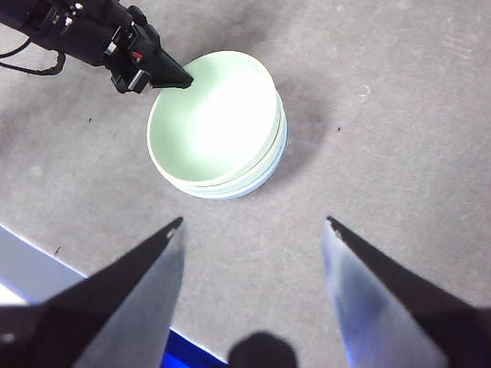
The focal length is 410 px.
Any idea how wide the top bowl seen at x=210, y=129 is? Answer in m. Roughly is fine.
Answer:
around 0.14 m
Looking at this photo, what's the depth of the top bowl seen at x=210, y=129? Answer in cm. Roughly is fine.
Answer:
around 43 cm
